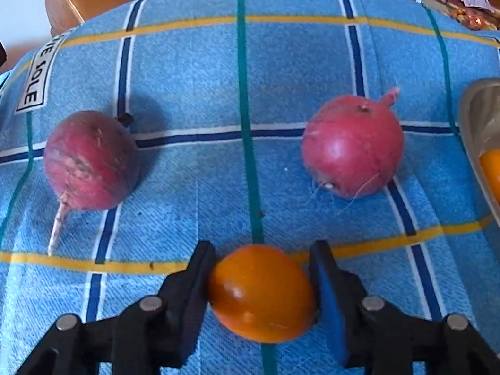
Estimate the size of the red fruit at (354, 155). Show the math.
Real size ≈ 4.8 cm
Opposite edges: (346, 95), (360, 196)
Apparent size = √((360 - 346)² + (196 - 95)²) = 102 px
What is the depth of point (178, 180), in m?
0.155
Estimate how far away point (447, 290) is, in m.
0.110
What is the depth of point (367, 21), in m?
0.178
